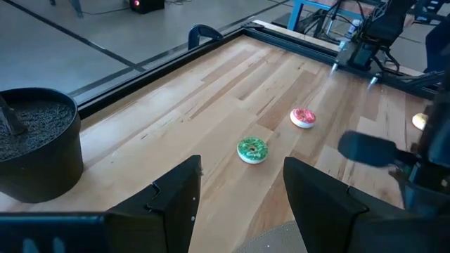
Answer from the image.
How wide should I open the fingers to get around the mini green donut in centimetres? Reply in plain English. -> To grasp the mini green donut, the gripper must open about 4.8 cm.
